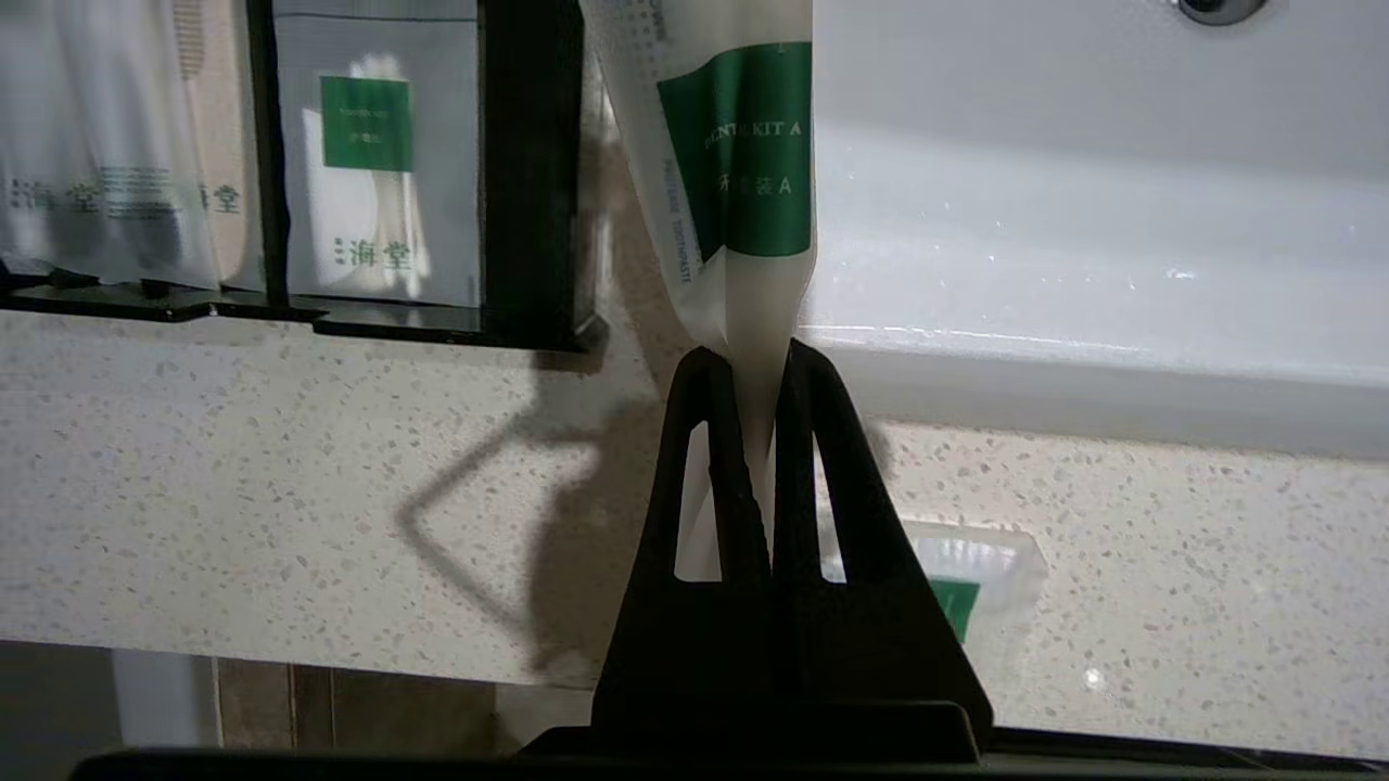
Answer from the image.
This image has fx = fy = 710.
For the green label @ column 735, row 104, the width is 0.8 inches.
End to end, the green label @ column 735, row 104 spans about 1.2 inches.
Measured from the camera, the green label @ column 735, row 104 is 4.2 inches away.
